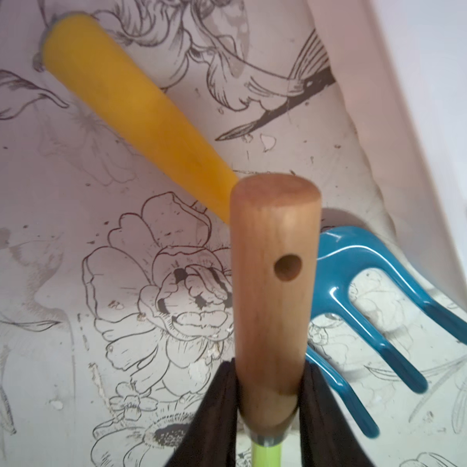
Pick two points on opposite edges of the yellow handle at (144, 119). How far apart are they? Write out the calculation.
Actual span ≈ 2.3 cm
Endpoints: (126, 140), (166, 95)
Span in pixels = √((166 - 126)² + (140 - 95)²) = 60 px
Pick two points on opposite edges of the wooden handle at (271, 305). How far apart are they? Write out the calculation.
Actual span ≈ 2.0 cm
Endpoints: (233, 305), (311, 305)
Span in pixels = 311 - 233 = 78 px
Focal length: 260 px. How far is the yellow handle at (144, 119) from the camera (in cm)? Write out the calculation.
Distance from the camera = focal length · actual span / span in pixels = 260 · 2.3 / 60 = 10.0 cm
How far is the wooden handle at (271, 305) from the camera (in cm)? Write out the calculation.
Distance from the camera = focal length · actual span / span in pixels = 260 · 2.0 / 78 = 6.7 cm
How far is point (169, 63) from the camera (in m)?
0.115
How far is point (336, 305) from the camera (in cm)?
13.7
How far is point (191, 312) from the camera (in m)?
0.139
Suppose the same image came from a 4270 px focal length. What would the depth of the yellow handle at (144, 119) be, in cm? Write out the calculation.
Distance from the camera = focal length · actual span / span in pixels = 4270 · 2.3 / 60 = 163.7 cm
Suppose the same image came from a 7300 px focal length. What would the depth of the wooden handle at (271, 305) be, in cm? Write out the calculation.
Distance from the camera = focal length · actual span / span in pixels = 7300 · 2.0 / 78 = 187.2 cm
